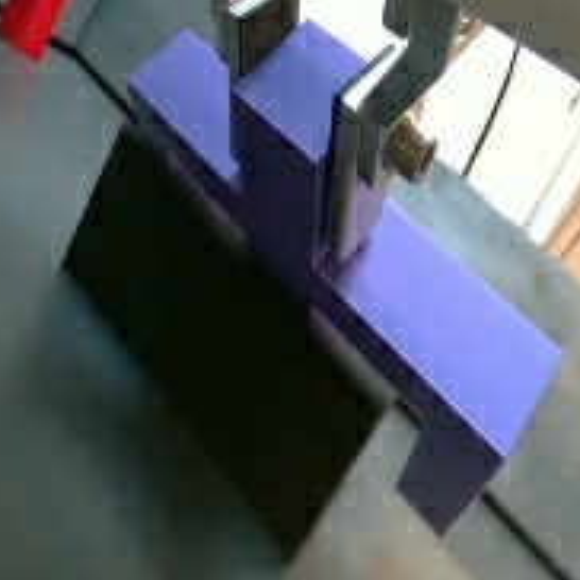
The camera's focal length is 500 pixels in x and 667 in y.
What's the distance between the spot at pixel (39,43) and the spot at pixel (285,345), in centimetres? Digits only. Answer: 32.7
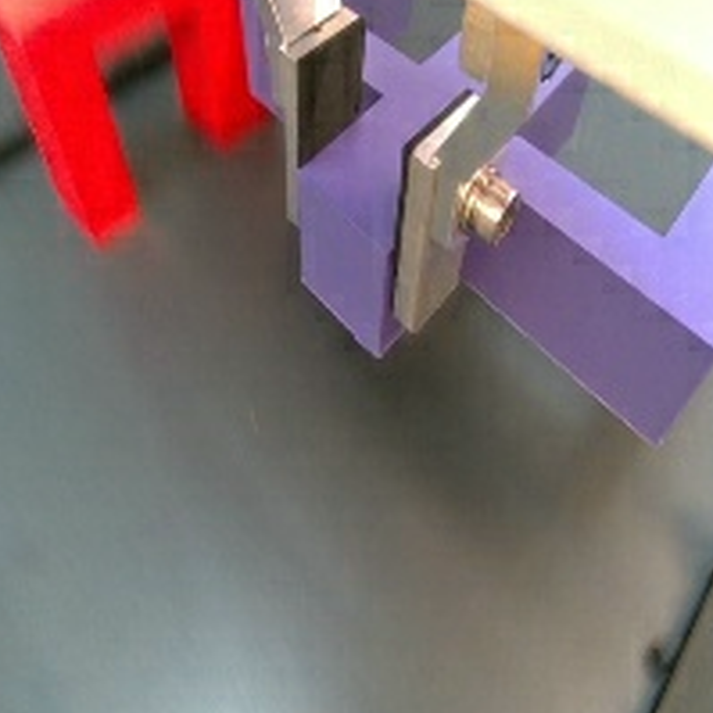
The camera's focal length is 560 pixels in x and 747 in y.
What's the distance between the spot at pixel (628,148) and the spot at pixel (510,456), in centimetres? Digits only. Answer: 13.4
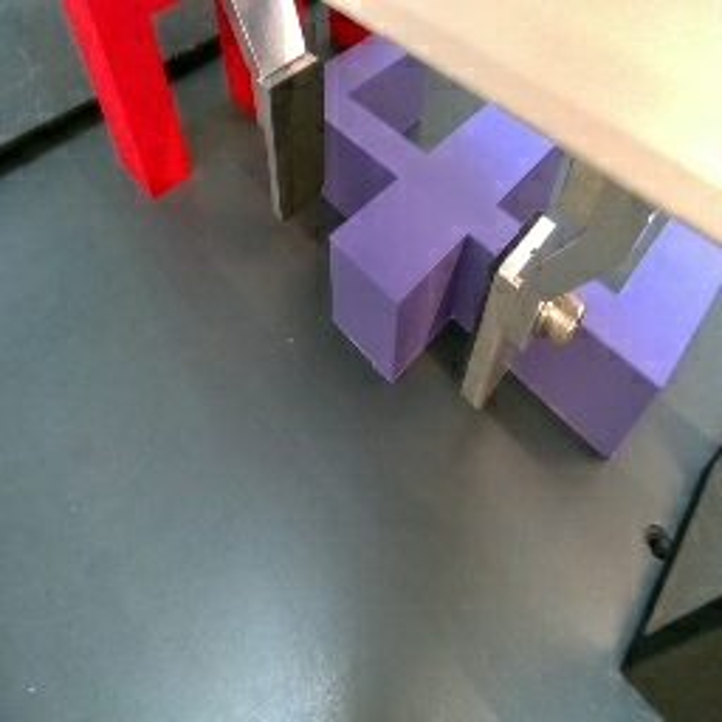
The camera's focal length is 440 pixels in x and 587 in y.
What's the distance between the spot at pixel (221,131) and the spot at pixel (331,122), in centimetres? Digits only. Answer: 7.9
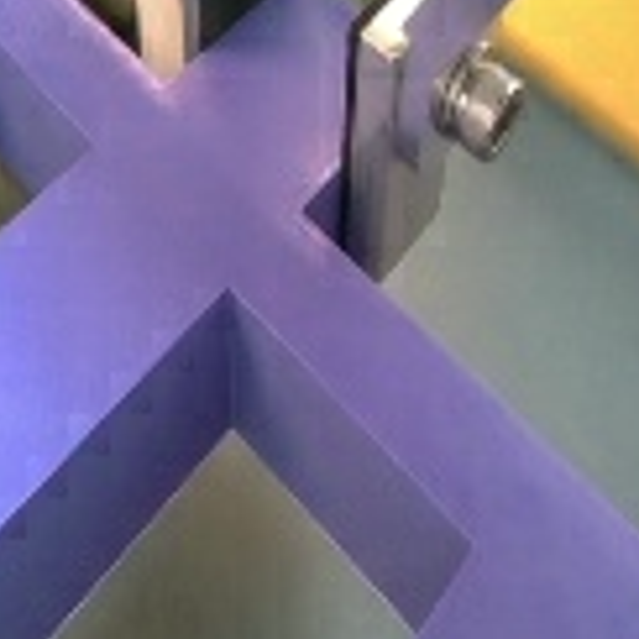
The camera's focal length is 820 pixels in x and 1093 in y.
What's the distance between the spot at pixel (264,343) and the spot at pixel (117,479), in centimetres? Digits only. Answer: 2.7
